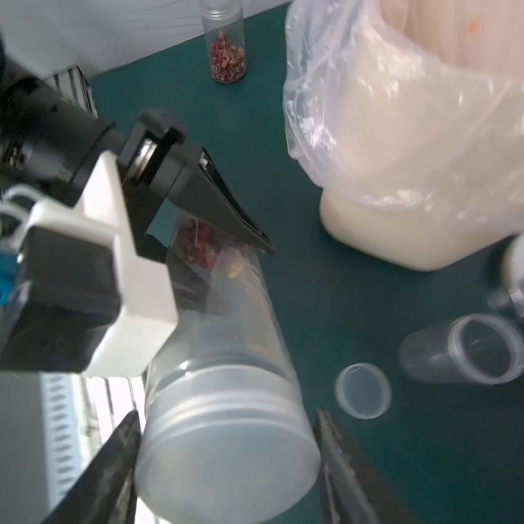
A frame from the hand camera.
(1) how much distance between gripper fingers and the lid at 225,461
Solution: 1.2 cm
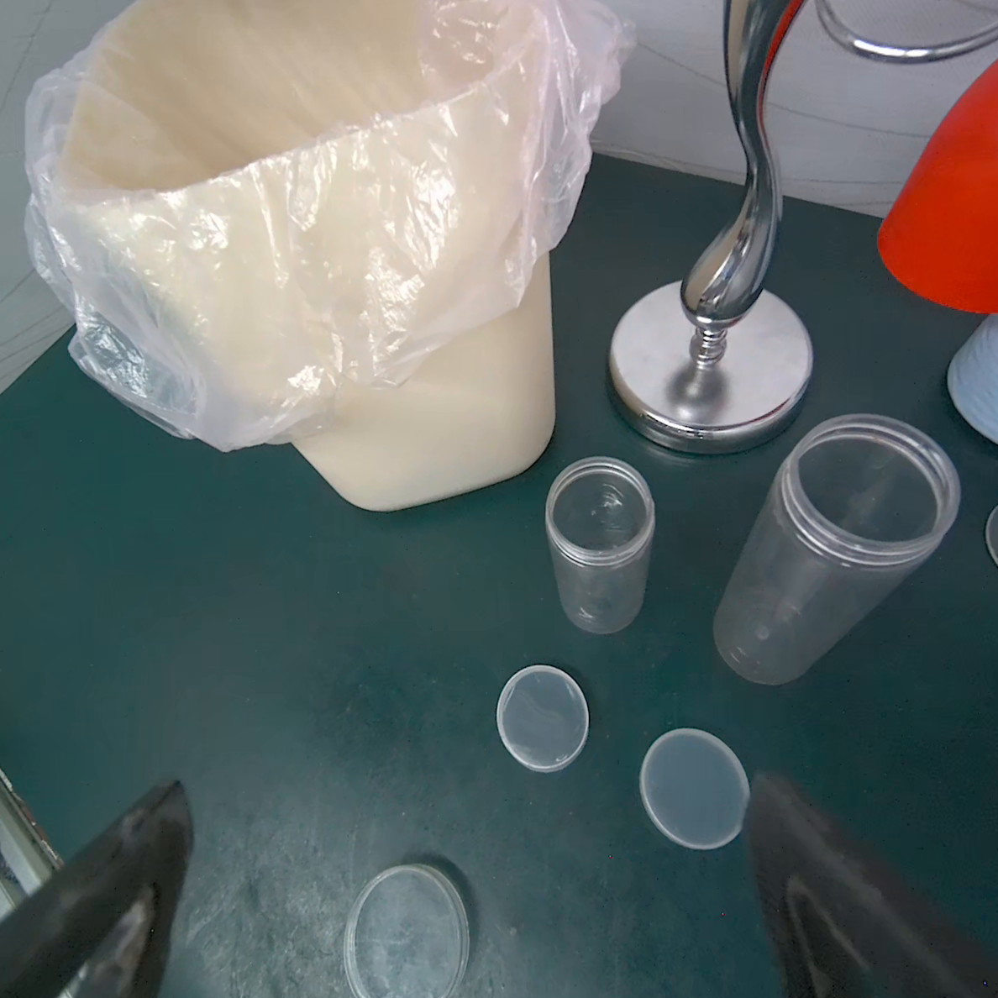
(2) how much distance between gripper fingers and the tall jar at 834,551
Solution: 18.3 cm
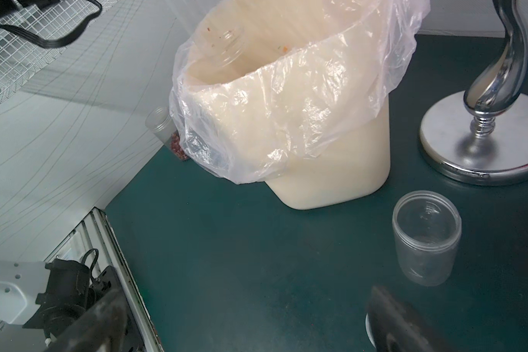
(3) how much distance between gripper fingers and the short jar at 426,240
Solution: 22.7 cm
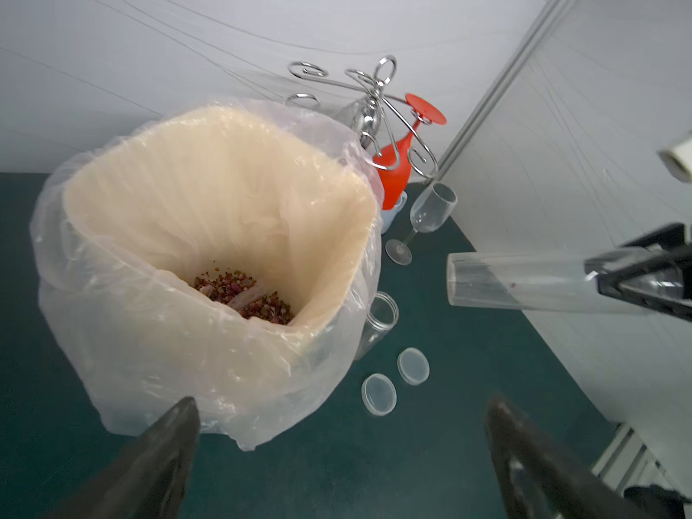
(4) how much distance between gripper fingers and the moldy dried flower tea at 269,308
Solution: 36.9 cm
